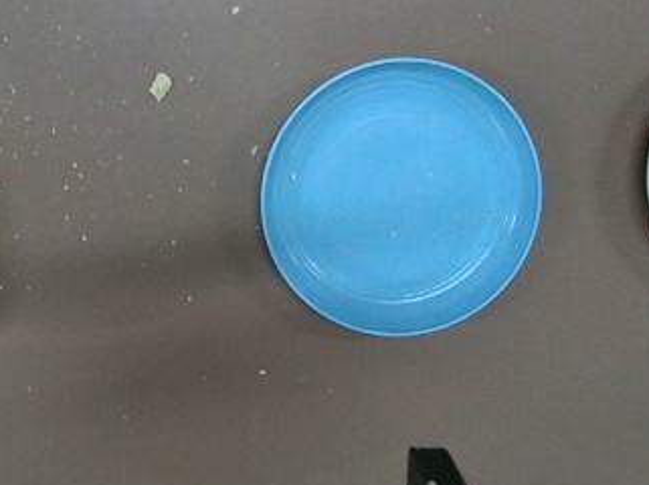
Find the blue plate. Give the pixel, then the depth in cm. column 399, row 197, 57 cm
